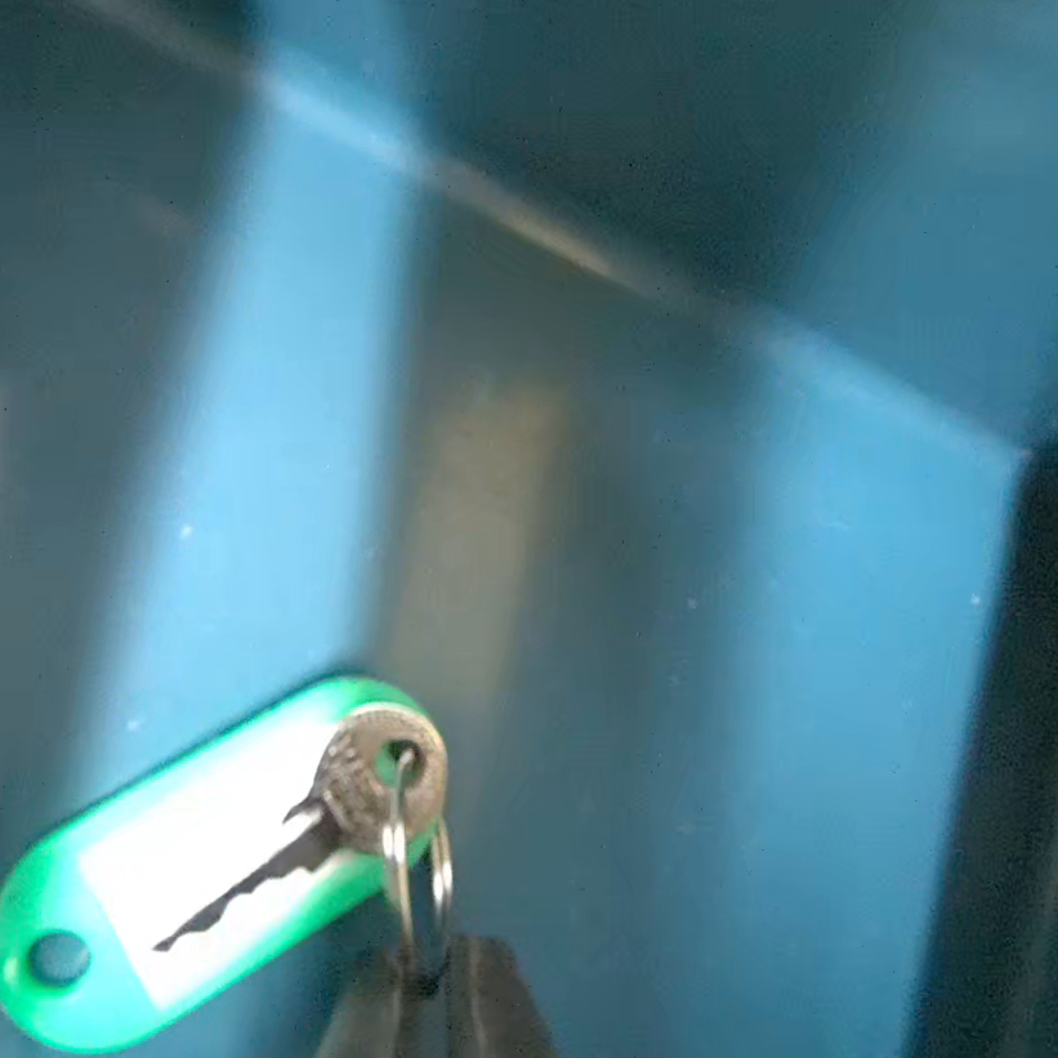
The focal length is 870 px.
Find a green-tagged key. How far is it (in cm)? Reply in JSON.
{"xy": [196, 880], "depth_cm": 8.9}
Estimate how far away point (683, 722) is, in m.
0.118
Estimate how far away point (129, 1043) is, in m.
0.087
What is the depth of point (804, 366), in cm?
12.3
